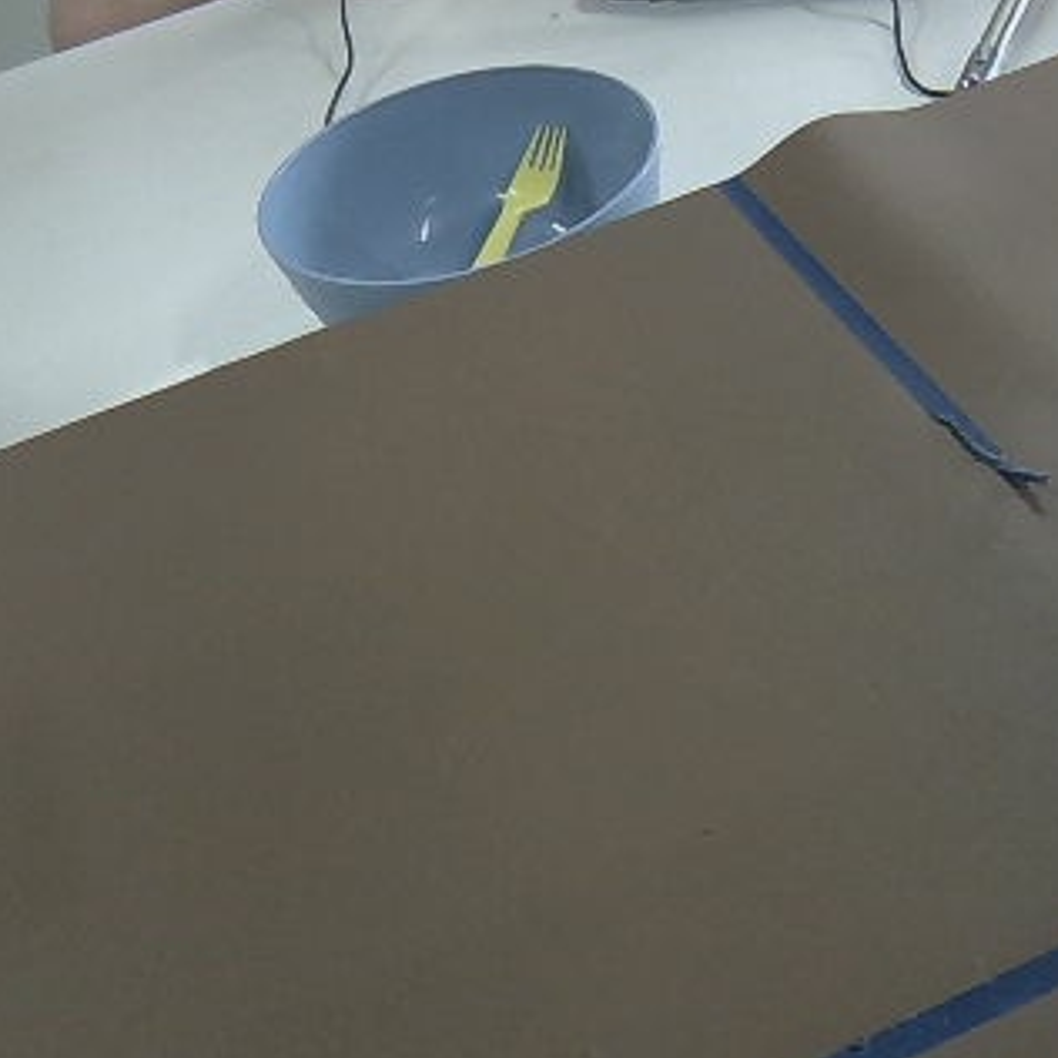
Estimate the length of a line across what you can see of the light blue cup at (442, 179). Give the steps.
True size ≈ 19.6 cm
Opposite edges: (269, 247), (647, 101)
Size in the image = √((647 − 269)² + (247 − 101)²) = 405 px
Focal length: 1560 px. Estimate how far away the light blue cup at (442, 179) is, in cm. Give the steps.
Distance = focal length × true size ÷ size in the image = 1560 × 19.6 ÷ 405 = 75.5 cm
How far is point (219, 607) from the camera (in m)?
0.537
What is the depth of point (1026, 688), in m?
0.448
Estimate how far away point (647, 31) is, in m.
1.029
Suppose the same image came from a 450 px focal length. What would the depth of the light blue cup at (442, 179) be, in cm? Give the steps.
Distance = focal length × true size ÷ size in the image = 450 × 19.6 ÷ 405 = 21.8 cm
